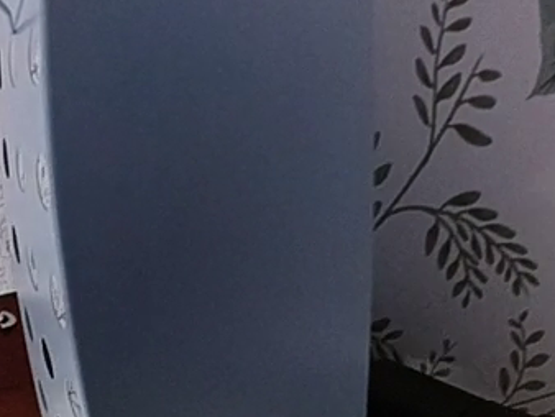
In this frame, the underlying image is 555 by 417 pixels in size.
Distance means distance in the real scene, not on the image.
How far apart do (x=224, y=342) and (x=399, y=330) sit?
0.09 metres

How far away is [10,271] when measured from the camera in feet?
1.74

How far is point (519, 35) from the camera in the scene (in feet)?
0.35

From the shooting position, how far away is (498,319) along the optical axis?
0.12 m

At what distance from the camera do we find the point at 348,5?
59 millimetres

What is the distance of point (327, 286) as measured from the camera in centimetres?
6.6

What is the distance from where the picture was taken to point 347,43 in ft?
0.20

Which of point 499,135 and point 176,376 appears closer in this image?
point 176,376

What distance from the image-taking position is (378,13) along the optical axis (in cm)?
13.7

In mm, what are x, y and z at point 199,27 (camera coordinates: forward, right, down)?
(54, -8, -18)

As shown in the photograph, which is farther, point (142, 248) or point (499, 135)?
point (499, 135)

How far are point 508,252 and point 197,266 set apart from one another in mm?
83

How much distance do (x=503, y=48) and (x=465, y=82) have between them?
0.041 feet

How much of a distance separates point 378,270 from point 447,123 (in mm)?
44

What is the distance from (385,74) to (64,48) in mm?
102

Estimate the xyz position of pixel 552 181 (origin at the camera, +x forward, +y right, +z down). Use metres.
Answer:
(0.107, 0.057, -0.005)

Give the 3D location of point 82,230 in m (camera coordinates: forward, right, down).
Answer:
(0.054, -0.020, 0.002)

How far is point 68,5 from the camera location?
49mm

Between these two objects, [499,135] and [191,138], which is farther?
[499,135]

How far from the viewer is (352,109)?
6.2 centimetres
